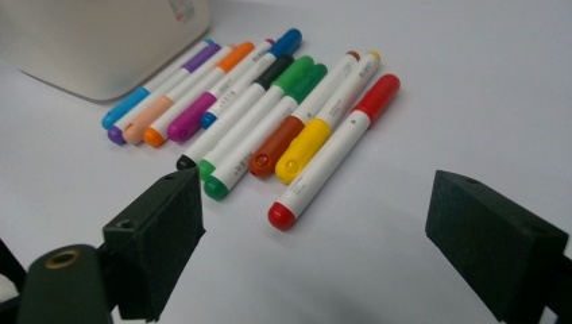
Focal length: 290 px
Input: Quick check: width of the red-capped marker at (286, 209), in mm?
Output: 14
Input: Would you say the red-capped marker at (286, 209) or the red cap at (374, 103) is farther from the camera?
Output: red cap
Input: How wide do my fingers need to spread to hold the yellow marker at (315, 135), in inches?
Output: 0.6
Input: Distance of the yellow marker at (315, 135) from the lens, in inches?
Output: 7.3
